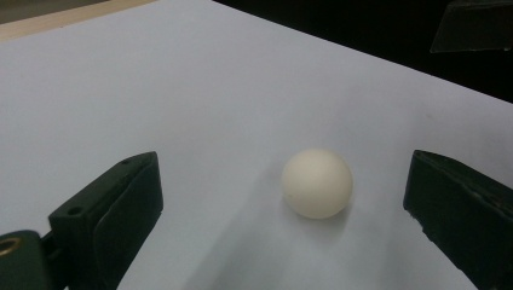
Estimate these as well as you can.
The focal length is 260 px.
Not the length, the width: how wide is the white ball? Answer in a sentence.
I'd estimate 3.7 cm.

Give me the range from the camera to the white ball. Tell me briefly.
Approximately 13.6 cm.

